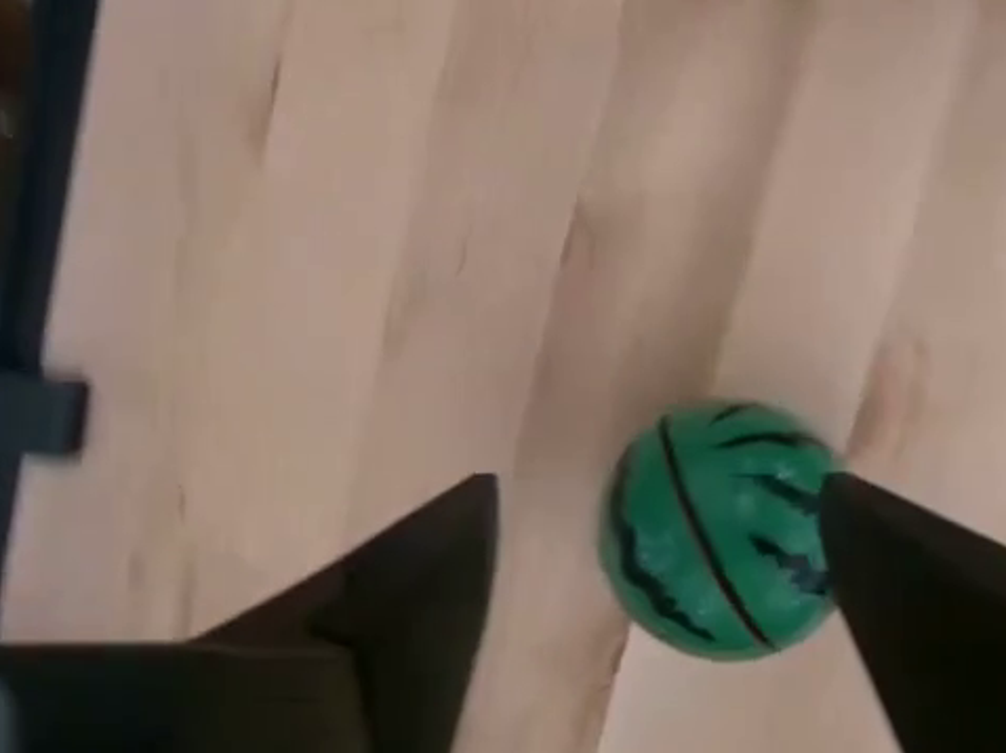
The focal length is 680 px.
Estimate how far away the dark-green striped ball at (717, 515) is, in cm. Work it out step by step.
Actual size ~ 5.7 cm
Opposite edges: (711, 659), (723, 403)
Apparent size = sqrt((723 - 711)**2 + (659 - 403)**2) = 256 px
Distance = focal length * actual size / apparent size = 680 * 5.7 / 256 = 15.1 cm
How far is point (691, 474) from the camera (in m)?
0.15
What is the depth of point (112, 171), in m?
0.19
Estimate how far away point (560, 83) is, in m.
0.18
